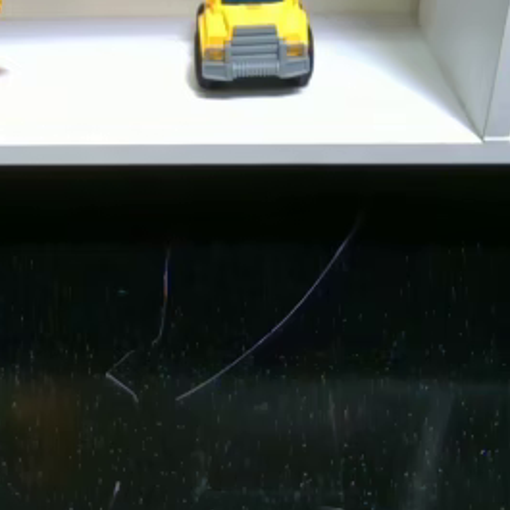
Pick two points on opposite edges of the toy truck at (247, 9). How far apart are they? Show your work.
True span ≈ 5.4 cm
Opposite edges: (199, 9), (303, 9)
Span in pixels = 303 − 199 = 104 px
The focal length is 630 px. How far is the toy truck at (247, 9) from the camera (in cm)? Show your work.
Depth = focal length × true span / span in pixels = 630 × 5.4 / 104 = 32.7 cm
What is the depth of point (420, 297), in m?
0.35
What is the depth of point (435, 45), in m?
0.37
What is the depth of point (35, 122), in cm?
31.6
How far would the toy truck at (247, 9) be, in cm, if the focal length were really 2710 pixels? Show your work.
Depth = focal length × true span / span in pixels = 2710 × 5.4 / 104 = 140.7 cm
